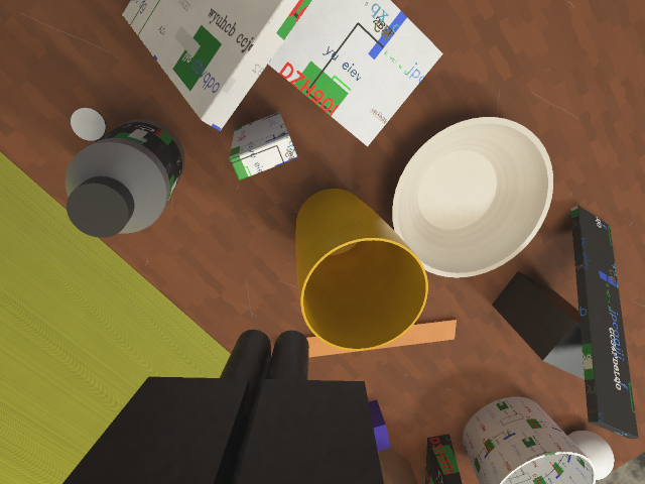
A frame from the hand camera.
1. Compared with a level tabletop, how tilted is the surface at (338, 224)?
87 degrees.
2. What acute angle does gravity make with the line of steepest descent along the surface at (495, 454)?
4 degrees.
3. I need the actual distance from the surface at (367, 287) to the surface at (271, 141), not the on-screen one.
143 mm.
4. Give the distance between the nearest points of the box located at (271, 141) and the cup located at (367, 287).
50 mm.
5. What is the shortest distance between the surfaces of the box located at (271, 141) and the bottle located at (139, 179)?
42 mm.
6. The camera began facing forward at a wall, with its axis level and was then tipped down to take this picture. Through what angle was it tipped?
64 degrees.
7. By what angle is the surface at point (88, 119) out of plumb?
90 degrees.
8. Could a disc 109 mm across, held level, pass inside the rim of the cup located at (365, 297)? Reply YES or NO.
NO.
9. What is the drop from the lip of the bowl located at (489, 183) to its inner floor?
31 mm.
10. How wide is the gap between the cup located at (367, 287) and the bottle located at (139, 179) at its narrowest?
90 mm.
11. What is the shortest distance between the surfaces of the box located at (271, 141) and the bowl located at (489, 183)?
89 mm.
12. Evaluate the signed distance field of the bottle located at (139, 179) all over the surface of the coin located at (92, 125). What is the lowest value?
4 mm.
